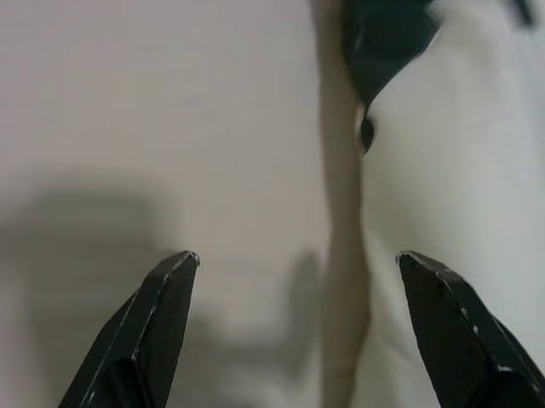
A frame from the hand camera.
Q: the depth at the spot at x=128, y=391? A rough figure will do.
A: 3 inches
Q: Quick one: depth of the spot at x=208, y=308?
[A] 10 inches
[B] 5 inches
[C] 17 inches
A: [B] 5 inches
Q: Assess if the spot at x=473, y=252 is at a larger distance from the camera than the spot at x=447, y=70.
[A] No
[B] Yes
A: [A] No
